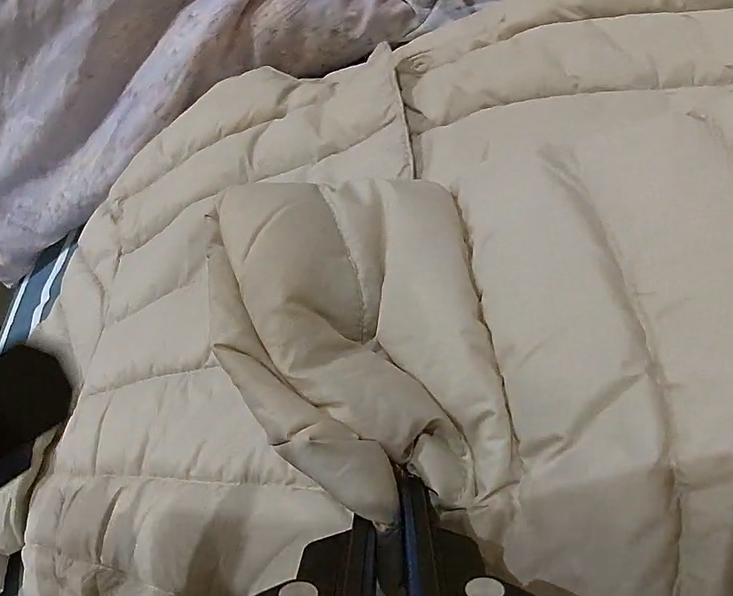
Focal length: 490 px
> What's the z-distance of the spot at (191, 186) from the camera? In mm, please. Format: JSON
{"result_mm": 247}
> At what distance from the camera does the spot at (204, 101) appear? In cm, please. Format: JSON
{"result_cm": 27.4}
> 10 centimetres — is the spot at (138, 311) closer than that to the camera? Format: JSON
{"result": false}
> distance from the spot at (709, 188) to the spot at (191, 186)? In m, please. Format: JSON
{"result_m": 0.234}
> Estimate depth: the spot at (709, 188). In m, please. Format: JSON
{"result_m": 0.117}
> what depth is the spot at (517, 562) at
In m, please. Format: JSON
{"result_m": 0.095}
